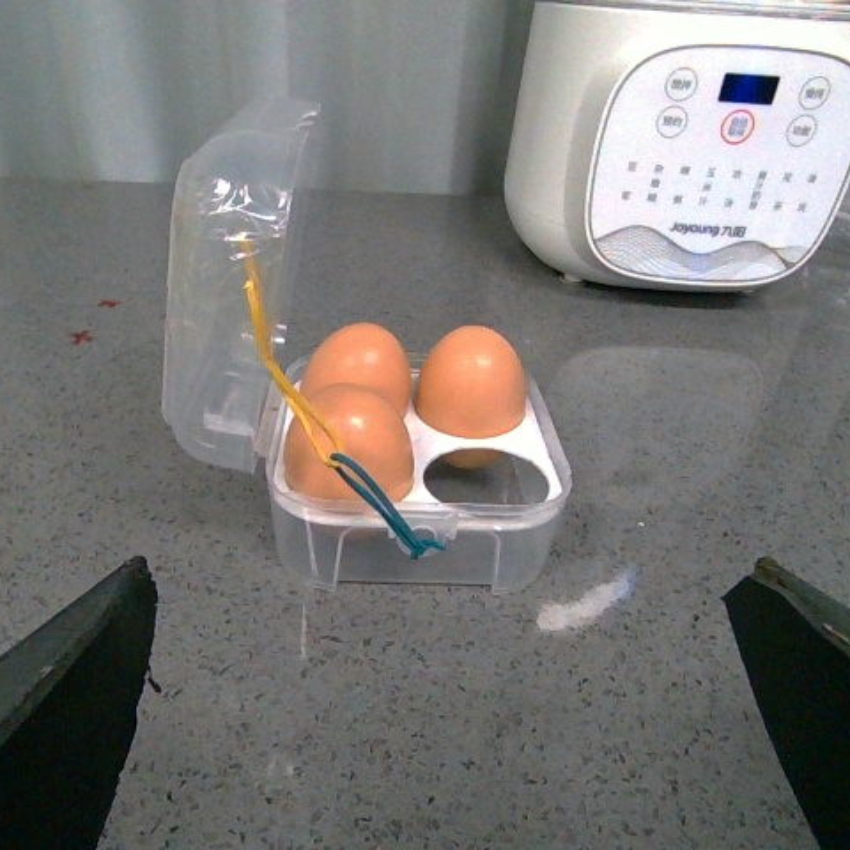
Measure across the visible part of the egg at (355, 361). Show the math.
Real size ≈ 3.6 cm
Edges: (314, 354), (410, 372)
Apparent size = √((410 - 314)² + (372 - 354)²) = 98 px
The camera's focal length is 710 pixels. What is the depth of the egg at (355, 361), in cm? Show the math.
Depth = focal length × real size / apparent size = 710 × 3.6 / 98 = 26.1 cm
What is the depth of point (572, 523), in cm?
27.4
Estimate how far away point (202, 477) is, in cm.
28.4
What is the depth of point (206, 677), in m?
0.204
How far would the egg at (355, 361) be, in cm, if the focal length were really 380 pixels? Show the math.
Depth = focal length × real size / apparent size = 380 × 3.6 / 98 = 14.0 cm
